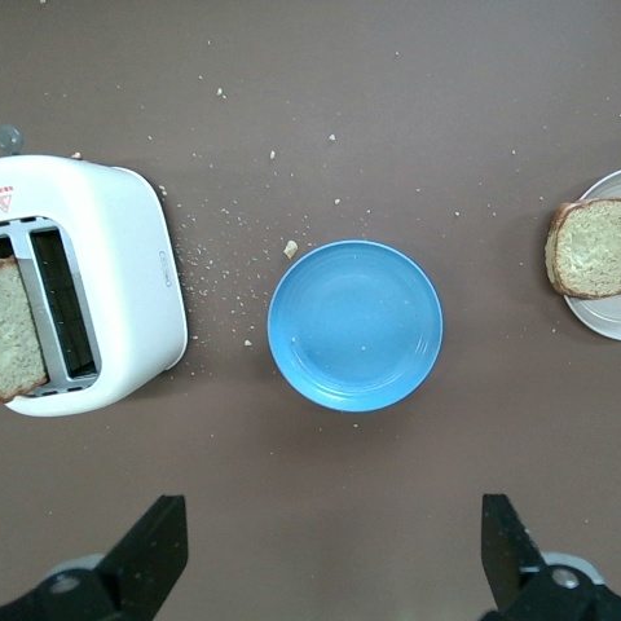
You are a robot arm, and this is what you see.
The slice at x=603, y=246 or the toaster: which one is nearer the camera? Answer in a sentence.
Between the slice at x=603, y=246 and the toaster, the one more in the foreground is the toaster.
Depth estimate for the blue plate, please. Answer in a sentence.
The distance from the camera to the blue plate comes out to 58.8 centimeters.
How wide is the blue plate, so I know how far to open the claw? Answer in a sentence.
The blue plate has a width of 19.8 centimeters.
